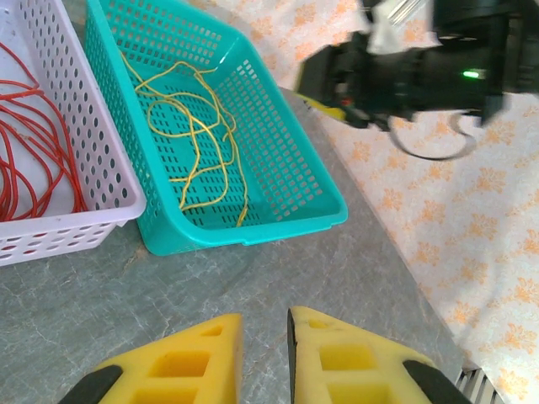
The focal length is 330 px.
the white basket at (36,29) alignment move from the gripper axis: Left by 0.25 meters and up by 0.09 meters
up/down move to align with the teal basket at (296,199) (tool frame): Down by 0.12 meters
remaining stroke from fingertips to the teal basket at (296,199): 0.34 meters
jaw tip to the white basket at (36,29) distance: 0.41 meters
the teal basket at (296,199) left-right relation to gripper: Right
